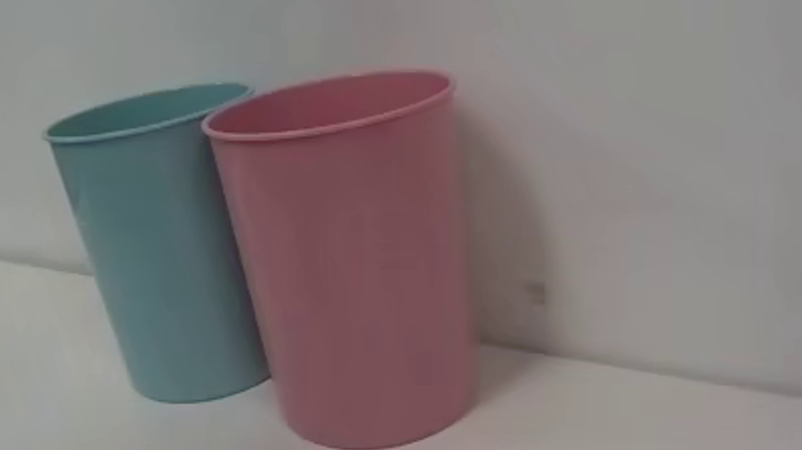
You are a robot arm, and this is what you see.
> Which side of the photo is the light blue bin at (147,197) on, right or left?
Left.
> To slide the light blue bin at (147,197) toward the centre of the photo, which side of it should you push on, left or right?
Left.
